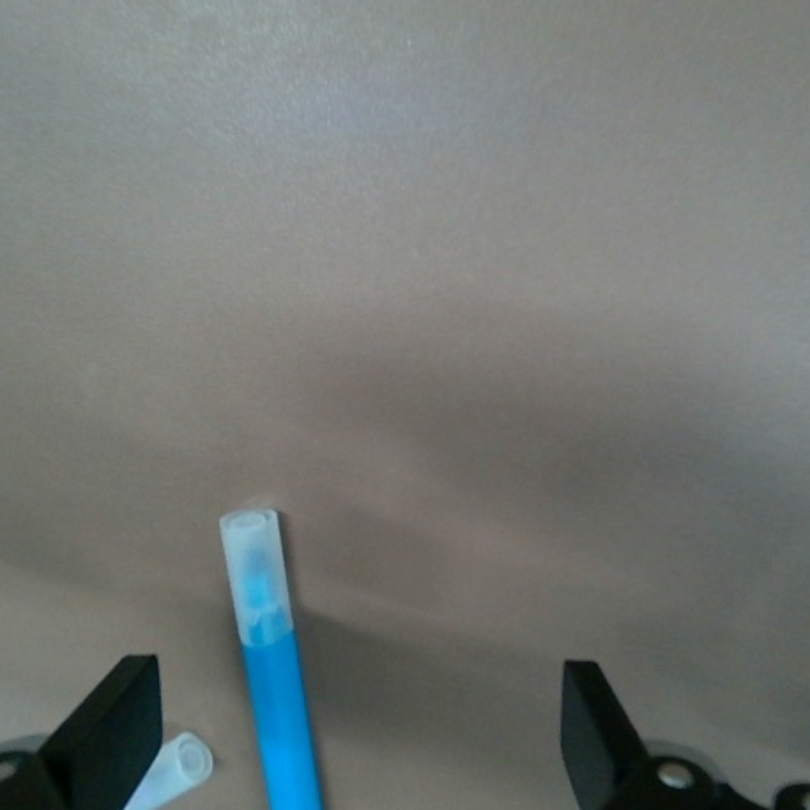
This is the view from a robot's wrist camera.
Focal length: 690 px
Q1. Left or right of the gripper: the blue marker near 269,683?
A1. left

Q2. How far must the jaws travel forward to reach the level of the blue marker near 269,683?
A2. 0.029 m

